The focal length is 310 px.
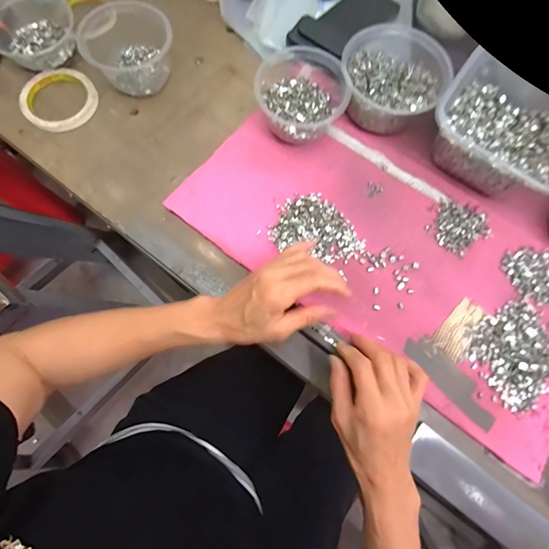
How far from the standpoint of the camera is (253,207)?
15.65 inches

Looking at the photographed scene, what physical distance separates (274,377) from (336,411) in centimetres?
33.8

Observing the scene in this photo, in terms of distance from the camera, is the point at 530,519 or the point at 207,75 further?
the point at 207,75

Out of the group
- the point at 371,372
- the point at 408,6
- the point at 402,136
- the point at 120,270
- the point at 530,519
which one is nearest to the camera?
the point at 371,372

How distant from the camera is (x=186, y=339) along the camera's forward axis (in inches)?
12.51

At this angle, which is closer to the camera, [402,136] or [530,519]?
[530,519]

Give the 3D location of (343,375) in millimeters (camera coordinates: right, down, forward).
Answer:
(68, 99, 304)

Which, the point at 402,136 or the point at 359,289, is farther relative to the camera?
the point at 402,136

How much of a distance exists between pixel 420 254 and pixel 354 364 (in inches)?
7.09

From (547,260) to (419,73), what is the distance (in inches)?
11.61

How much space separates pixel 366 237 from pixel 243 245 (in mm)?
156

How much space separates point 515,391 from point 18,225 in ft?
3.033

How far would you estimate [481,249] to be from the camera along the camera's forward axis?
39.7cm

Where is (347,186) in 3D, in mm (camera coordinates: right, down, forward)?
(97, -117, 414)

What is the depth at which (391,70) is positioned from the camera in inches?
16.63

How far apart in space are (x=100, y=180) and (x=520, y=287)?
551 mm

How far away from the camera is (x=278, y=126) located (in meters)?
0.394

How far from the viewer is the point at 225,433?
572mm

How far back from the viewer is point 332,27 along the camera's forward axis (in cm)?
46.7

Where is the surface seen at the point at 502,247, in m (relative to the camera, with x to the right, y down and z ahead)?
(0.293, -0.035, 0.400)

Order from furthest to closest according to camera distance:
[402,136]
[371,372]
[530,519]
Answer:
[402,136] → [530,519] → [371,372]

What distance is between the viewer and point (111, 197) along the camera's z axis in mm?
406

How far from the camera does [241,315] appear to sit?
11.76 inches
